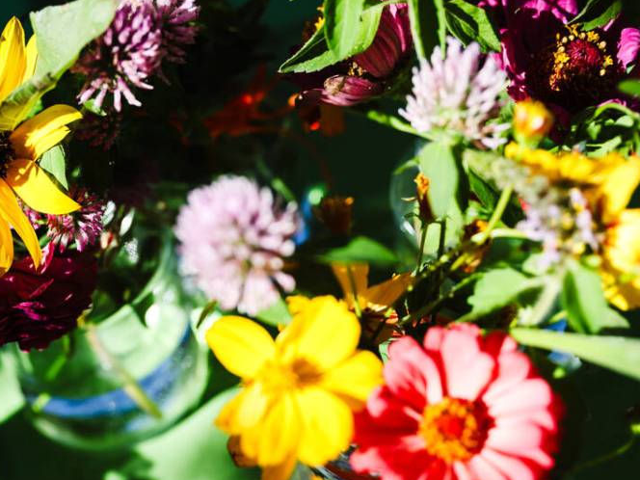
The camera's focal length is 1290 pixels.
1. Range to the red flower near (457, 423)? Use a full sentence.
From the lens, the red flower near (457, 423) is about 13.6 in away.
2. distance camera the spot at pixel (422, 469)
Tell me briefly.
The spot at pixel (422, 469) sits 13.2 in from the camera.
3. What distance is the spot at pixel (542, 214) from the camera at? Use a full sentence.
The spot at pixel (542, 214) has a depth from the camera of 12.2 in.
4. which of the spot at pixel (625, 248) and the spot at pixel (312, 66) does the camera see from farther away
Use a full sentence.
Ranking the spot at pixel (625, 248) and the spot at pixel (312, 66) by depth, the farther comes out as the spot at pixel (312, 66).
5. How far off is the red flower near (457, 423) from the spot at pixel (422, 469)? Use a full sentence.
As the crow flies, the spot at pixel (422, 469) to the red flower near (457, 423) is 0.7 in.
